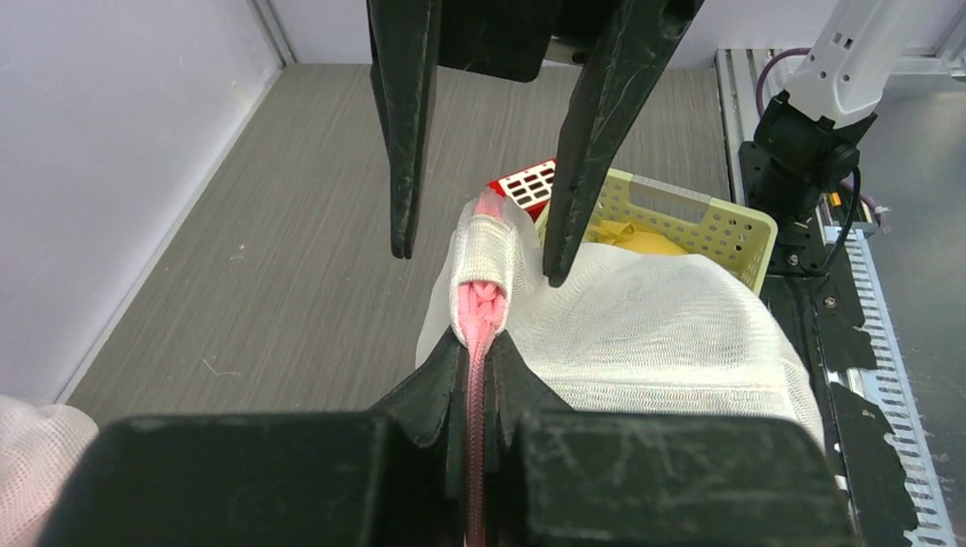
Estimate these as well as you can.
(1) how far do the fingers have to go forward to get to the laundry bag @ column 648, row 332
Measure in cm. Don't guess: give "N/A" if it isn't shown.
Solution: about 1.0 centimetres
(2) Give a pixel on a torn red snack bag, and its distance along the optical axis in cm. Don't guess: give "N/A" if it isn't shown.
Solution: N/A
